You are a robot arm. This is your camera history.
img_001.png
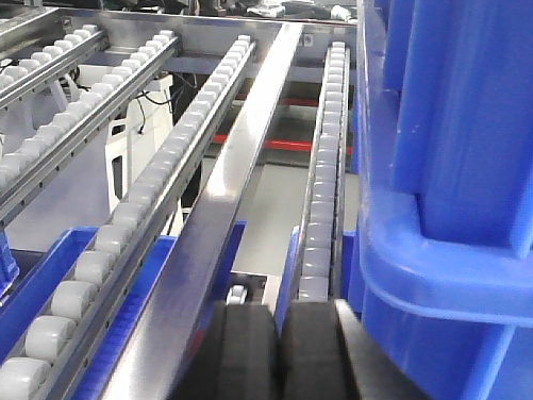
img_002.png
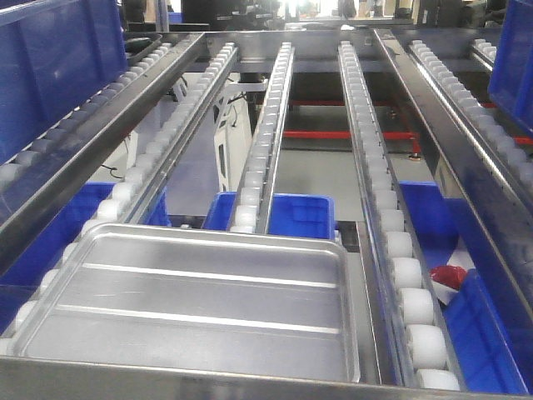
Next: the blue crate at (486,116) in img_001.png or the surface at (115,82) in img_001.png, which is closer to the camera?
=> the blue crate at (486,116) in img_001.png
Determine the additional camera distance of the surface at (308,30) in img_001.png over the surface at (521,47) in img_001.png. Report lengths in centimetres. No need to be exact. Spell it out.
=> seventy-nine centimetres
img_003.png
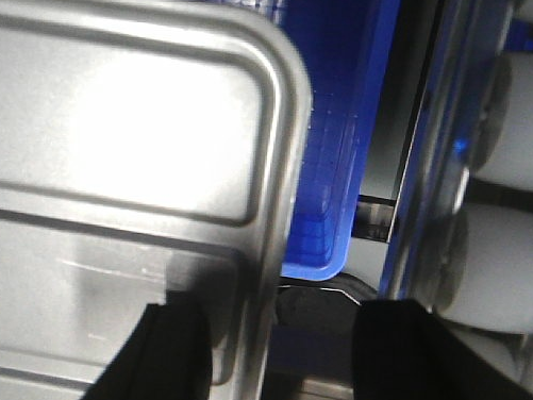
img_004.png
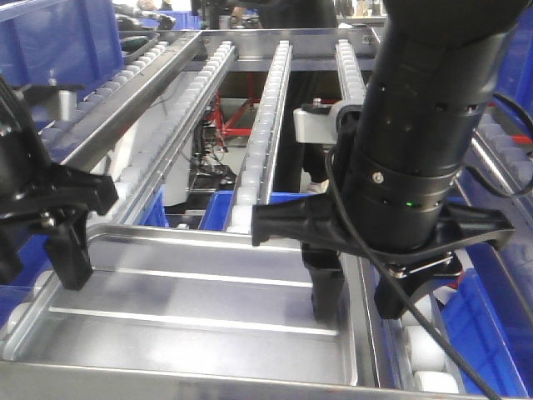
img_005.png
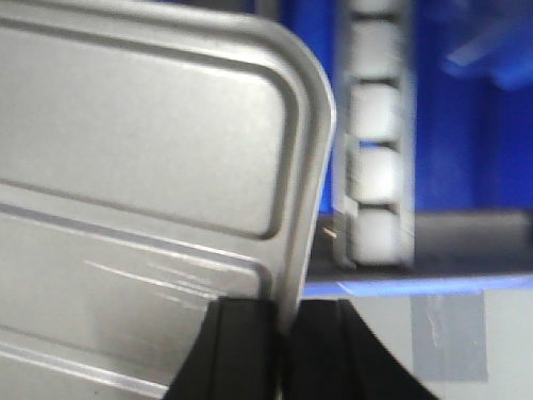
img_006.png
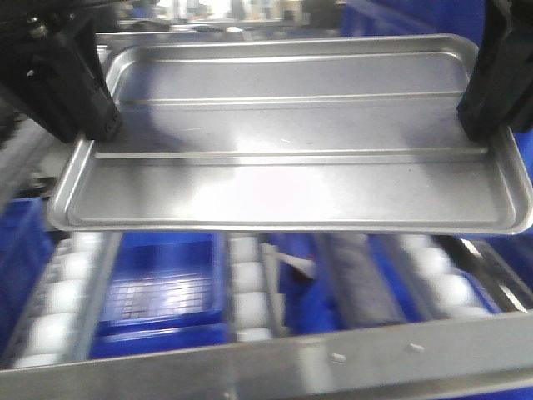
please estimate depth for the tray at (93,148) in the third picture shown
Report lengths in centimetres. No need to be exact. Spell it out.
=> eleven centimetres
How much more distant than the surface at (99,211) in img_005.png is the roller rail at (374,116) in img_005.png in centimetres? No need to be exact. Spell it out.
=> sixteen centimetres
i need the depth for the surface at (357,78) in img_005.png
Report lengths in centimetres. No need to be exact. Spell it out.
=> twenty-nine centimetres
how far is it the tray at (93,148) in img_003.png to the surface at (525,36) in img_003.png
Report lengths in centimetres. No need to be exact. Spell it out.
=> nine centimetres
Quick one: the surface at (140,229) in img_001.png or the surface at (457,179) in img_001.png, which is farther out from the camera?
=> the surface at (140,229) in img_001.png
